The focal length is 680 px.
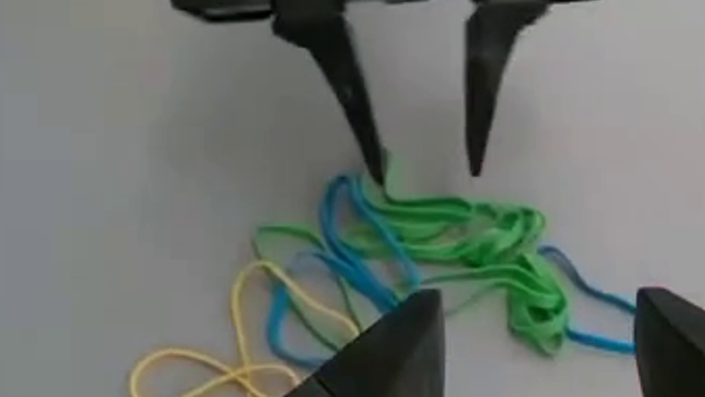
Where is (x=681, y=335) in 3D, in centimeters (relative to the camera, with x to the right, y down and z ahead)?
(4.2, 1.8, 8.1)

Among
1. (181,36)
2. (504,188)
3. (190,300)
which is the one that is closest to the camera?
(190,300)

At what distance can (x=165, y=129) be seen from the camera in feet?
1.20

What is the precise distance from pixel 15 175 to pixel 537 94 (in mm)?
266

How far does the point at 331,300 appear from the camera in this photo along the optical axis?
1.020 ft

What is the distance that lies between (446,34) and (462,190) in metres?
0.11

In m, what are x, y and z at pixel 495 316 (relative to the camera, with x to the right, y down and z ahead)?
(0.065, 0.054, 0.303)

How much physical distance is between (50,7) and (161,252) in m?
0.18

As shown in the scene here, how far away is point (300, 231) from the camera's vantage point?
330 mm

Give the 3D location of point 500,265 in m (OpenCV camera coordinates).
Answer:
(0.069, 0.031, 0.312)

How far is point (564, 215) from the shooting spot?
0.33m

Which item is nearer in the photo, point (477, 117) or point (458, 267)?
point (477, 117)

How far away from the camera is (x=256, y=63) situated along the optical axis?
391 millimetres

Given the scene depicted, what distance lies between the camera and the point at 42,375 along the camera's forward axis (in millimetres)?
299

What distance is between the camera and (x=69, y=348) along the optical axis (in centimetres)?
30.5

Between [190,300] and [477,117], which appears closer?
[477,117]

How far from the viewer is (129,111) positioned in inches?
14.75

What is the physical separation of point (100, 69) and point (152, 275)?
0.13m

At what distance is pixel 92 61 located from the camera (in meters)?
0.39

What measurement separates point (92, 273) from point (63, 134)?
0.272ft

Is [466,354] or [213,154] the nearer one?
[466,354]

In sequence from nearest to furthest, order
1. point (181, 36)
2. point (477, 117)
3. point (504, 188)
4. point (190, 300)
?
point (477, 117), point (190, 300), point (504, 188), point (181, 36)
